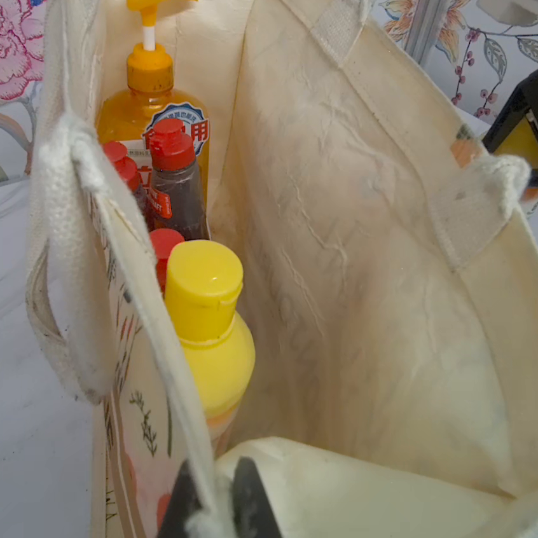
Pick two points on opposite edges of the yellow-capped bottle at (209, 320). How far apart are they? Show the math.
Actual size ≈ 7.2 cm
Endpoints: (197, 240), (226, 431)
Apparent size = sqrt((226 - 197)^2 + (431 - 240)^2) = 193 px
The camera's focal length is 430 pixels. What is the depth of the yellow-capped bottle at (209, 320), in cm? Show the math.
Depth = focal length * actual size / apparent size = 430 * 7.2 / 193 = 16.0 cm
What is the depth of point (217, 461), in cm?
8.6
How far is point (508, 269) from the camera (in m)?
0.148
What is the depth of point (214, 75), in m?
0.342
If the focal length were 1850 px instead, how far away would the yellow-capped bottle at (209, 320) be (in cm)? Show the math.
Depth = focal length * actual size / apparent size = 1850 * 7.2 / 193 = 69.0 cm
